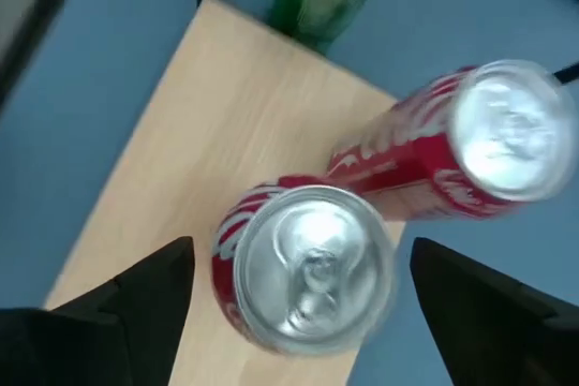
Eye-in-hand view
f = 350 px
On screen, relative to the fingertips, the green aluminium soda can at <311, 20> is higher.
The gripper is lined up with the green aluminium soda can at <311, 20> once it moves 14 millimetres right and 84 millimetres up.
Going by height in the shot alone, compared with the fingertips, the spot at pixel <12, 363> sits lower.
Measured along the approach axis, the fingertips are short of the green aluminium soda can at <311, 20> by 168 millimetres.
